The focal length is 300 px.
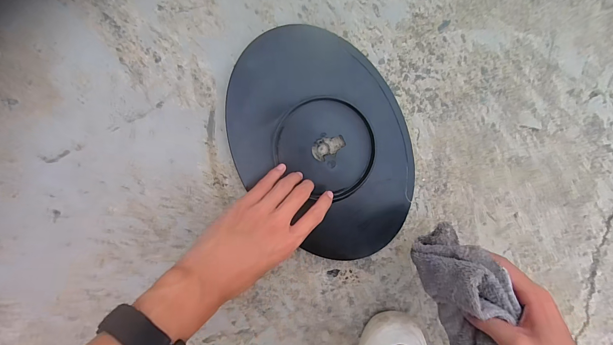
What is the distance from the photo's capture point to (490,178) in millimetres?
430

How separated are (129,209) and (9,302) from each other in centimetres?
18.4

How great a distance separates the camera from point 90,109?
0.368 m

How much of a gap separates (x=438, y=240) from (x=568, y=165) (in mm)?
269

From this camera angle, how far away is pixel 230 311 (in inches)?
16.22

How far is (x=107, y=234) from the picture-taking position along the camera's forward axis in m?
0.389

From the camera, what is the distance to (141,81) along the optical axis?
1.218ft

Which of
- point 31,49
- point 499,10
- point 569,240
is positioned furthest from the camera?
point 569,240

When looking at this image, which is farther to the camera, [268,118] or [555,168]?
[555,168]

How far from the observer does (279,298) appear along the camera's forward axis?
16.56 inches

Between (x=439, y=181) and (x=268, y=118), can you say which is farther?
(x=439, y=181)

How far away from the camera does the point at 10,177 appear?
367 mm

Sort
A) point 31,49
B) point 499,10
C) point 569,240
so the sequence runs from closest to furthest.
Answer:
point 31,49
point 499,10
point 569,240

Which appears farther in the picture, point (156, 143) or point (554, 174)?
point (554, 174)

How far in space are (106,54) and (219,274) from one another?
0.290m

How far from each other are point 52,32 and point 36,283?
0.303m

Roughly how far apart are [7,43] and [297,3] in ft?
1.096

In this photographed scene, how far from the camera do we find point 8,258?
0.379 metres

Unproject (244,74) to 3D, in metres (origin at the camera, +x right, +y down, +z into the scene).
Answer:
(-0.073, -0.115, 0.360)

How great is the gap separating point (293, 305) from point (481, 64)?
0.425 meters

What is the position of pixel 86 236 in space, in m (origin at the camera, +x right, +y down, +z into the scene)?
(-0.271, 0.079, 0.385)

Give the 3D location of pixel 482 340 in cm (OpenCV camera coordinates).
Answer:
(17.7, 16.9, 29.7)

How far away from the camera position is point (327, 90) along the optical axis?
0.380 m
